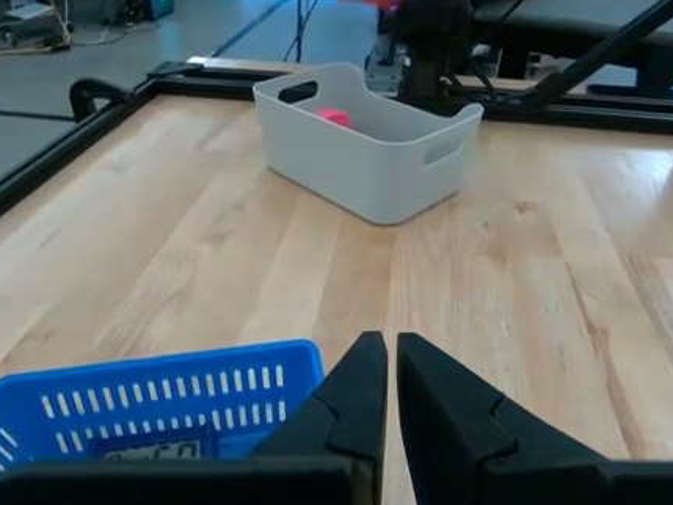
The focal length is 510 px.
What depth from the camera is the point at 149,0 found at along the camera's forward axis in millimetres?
4193

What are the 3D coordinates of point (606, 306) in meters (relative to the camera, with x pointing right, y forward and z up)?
(0.204, 0.379, -0.041)

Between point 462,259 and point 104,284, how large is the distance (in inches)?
11.19

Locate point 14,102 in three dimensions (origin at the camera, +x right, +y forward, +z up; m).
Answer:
(-1.790, 2.832, 0.833)

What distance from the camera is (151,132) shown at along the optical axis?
0.608 meters

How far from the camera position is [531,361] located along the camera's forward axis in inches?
13.10

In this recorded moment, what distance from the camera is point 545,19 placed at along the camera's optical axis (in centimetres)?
86.1

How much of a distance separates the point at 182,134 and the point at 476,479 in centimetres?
61.0

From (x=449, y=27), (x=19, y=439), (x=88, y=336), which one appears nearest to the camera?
(x=19, y=439)

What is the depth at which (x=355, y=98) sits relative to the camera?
22.21 inches

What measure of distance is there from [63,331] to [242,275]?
130 mm

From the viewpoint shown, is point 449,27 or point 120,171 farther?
point 449,27

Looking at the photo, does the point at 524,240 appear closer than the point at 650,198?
Yes

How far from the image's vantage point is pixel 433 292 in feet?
1.270

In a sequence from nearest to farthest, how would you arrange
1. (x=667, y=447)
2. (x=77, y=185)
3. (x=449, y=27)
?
1. (x=667, y=447)
2. (x=77, y=185)
3. (x=449, y=27)

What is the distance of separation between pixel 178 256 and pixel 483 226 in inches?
10.65

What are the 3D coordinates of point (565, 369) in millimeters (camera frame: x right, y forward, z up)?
(150, 328, -77)

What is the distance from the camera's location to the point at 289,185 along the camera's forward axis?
51.5 cm

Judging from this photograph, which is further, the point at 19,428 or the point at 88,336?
the point at 88,336

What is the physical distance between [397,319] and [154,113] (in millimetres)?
464

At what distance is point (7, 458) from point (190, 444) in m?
0.081

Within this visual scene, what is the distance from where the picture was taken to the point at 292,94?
0.545 metres

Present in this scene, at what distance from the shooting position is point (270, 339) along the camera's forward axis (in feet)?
1.130
